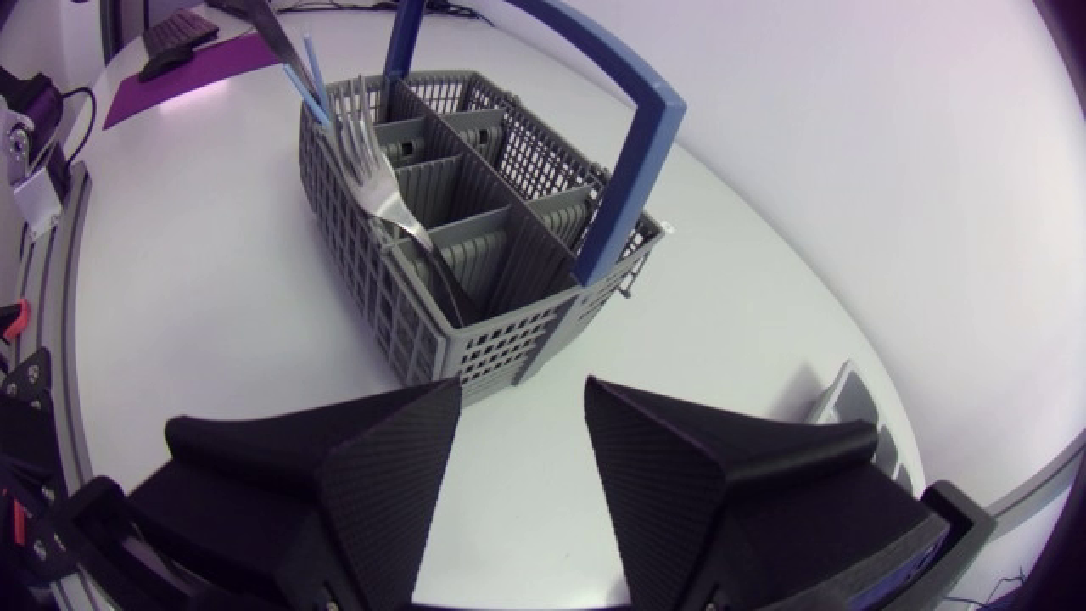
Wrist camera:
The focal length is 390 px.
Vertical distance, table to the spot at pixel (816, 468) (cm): 20.4
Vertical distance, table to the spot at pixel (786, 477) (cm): 20.1
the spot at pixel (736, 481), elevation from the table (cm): 19.7
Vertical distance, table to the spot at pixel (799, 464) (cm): 20.3
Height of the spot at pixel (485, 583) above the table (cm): 0.0
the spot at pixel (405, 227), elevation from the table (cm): 11.6
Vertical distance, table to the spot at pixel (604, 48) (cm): 21.1
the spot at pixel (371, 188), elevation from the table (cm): 13.0
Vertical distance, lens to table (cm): 23.9
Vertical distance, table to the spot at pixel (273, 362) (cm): 0.0
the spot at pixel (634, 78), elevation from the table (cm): 20.7
